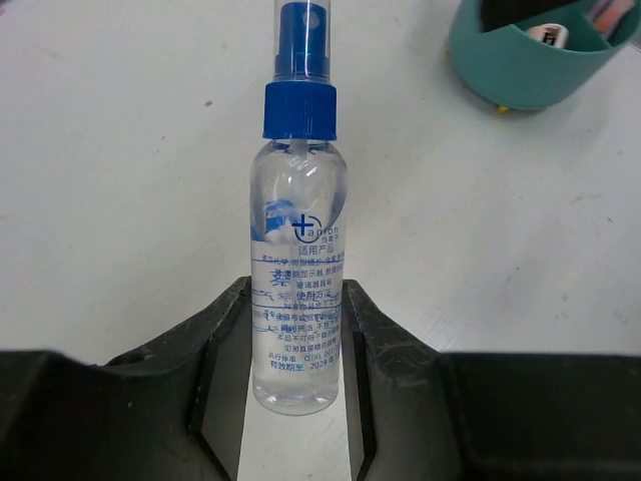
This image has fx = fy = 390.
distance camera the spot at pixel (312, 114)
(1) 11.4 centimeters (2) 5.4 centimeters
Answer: 1
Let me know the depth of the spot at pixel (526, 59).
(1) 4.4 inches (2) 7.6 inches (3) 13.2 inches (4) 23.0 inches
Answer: 3
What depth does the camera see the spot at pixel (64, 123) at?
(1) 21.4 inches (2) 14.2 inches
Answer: 2
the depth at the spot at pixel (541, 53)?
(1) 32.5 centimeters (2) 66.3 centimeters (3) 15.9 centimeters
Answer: 1
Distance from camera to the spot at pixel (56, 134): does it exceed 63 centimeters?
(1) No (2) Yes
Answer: 1
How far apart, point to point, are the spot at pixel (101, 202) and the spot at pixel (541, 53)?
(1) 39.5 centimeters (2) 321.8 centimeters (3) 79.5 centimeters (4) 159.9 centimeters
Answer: 1
